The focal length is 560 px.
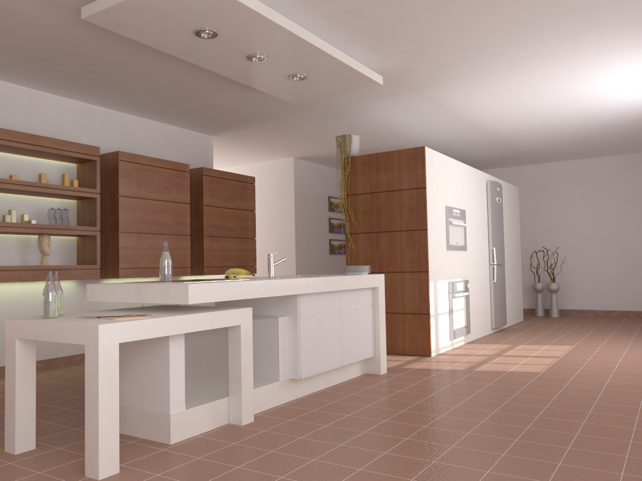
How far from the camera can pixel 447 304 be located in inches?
223

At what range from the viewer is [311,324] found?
369 centimetres

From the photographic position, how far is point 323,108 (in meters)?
5.71

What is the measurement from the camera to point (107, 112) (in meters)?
5.58

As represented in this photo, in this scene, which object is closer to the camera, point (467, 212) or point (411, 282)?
point (411, 282)

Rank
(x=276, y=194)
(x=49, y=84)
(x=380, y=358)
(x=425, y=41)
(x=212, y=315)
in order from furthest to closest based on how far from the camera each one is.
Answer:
1. (x=276, y=194)
2. (x=49, y=84)
3. (x=380, y=358)
4. (x=425, y=41)
5. (x=212, y=315)

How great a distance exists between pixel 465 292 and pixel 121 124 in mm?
4058

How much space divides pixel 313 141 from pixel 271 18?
3.91 meters

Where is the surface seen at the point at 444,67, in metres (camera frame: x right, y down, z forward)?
(1.02, -1.43, 4.60)

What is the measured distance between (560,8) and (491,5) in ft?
1.52

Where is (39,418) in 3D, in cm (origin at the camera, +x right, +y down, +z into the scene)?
(-168, 106, 331)

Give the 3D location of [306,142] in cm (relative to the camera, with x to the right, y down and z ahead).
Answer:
(-19, -128, 728)

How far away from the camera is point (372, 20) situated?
3.69m

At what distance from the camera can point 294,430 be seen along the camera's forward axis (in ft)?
9.72

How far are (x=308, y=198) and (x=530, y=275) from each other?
3955 mm

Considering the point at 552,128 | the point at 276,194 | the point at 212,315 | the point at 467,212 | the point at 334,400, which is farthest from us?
the point at 276,194

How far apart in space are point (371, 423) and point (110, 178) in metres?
3.57

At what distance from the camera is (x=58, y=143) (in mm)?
4721

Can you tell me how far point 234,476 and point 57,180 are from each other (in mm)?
3701

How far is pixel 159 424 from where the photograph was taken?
281cm

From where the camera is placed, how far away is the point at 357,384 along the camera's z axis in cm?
409

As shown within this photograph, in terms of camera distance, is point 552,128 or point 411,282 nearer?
point 411,282

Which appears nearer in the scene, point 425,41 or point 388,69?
point 425,41
